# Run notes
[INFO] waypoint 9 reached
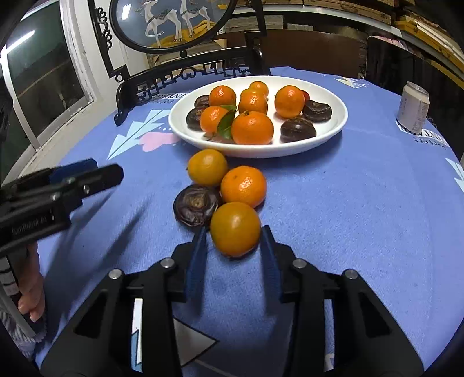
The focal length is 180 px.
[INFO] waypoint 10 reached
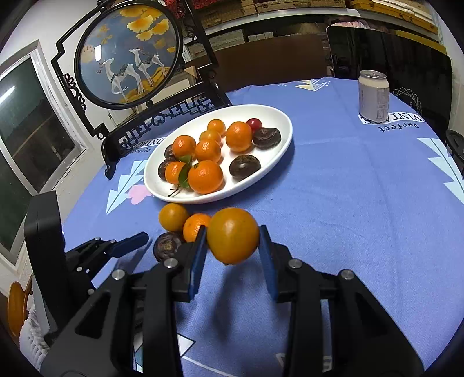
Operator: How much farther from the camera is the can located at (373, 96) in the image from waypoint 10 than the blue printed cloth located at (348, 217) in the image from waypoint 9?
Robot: 2.9 inches
